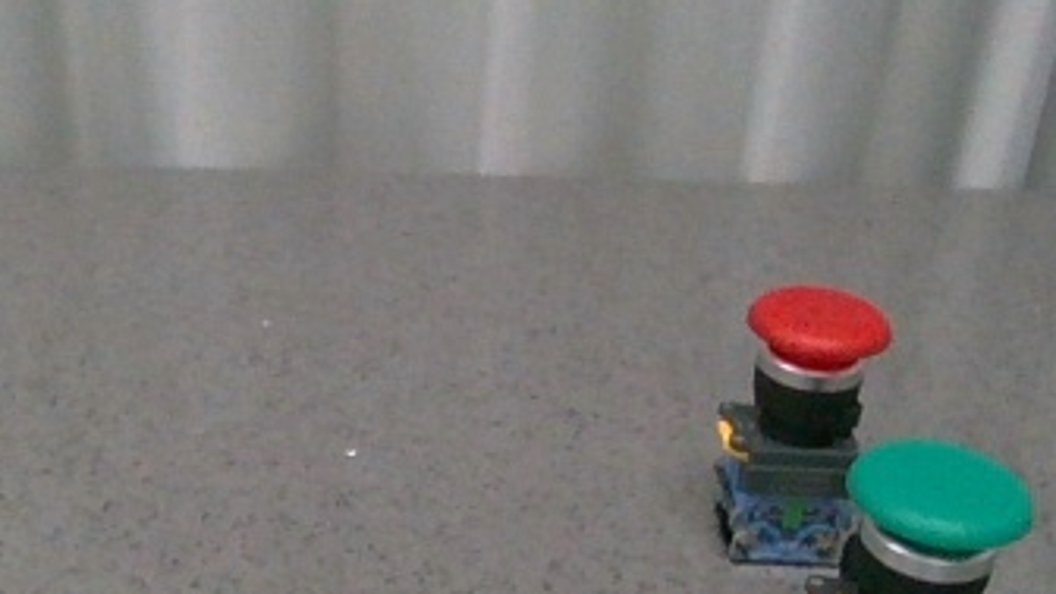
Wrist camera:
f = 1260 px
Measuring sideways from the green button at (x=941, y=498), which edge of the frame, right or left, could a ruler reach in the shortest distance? Right.
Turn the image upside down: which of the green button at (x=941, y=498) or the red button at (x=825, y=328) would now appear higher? The green button.
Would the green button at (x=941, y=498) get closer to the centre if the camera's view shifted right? Yes.
